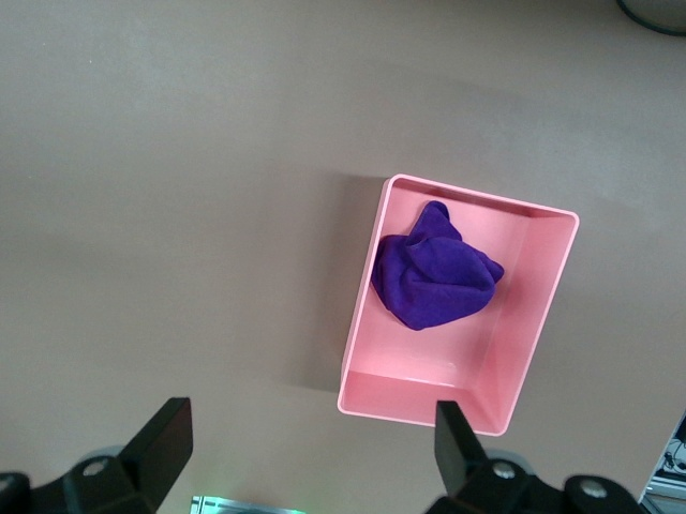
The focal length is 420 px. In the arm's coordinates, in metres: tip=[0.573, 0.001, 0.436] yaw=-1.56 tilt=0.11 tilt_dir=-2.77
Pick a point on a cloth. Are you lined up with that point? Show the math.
Cloth: pixel (432, 278)
Spot straight below the gripper: (322, 233)
Offset right in the image ~ 0.151 m
Offset up in the image ~ -0.062 m
Image right, in the arm's axes = (cos(yaw), sin(yaw)) = (cos(-1.56), sin(-1.56)) = (0.011, -1.000)
Image up, in the arm's axes = (-sin(yaw), cos(yaw)) = (1.000, 0.011)
Move = offset right * image right + offset up * image up = 0.151 * (0.011, -1.000) + (-0.062) * (1.000, 0.011) = (-0.060, -0.152) m
Goal = tip + move = (0.573, 0.001) + (-0.060, -0.152) = (0.513, -0.151) m
Distance to move = sqrt((-0.060)**2 + (-0.152)**2) = 0.163 m
Lined up (within 0.02 m)? 0.163 >= 0.02, so no
